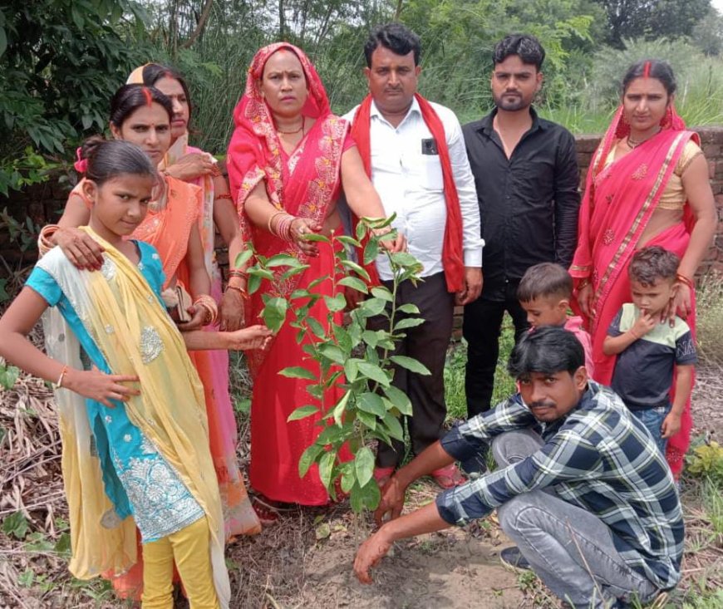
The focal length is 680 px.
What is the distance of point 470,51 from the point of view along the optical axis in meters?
6.99

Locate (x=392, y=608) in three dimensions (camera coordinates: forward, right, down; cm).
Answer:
(227, 10, 102)

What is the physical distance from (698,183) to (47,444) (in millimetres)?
2933

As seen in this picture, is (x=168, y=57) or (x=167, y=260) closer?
(x=167, y=260)

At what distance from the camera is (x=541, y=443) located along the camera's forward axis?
234 cm

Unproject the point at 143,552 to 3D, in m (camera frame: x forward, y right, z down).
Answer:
(2.05, -0.66, 0.75)

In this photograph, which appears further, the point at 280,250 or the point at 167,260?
the point at 280,250

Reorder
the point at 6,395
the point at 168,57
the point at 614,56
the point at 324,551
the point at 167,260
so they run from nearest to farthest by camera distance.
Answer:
1. the point at 167,260
2. the point at 324,551
3. the point at 6,395
4. the point at 168,57
5. the point at 614,56

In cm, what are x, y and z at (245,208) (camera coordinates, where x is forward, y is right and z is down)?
(245, -42, -35)

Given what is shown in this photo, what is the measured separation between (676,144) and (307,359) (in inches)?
64.6

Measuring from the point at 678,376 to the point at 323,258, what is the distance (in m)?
1.44

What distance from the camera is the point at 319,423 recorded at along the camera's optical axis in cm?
214

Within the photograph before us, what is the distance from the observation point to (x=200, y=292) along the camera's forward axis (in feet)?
7.52

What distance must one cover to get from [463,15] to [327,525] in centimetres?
584

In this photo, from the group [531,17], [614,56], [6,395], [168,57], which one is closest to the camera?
[6,395]

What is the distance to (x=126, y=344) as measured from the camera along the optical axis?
1847 mm

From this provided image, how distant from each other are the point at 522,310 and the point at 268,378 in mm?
1152

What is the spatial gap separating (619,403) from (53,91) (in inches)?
133

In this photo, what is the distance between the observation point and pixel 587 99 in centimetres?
785

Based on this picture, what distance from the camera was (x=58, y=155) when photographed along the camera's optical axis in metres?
3.84

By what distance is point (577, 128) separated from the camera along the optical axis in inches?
222

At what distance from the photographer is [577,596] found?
2.12 meters

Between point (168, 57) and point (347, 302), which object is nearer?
point (347, 302)
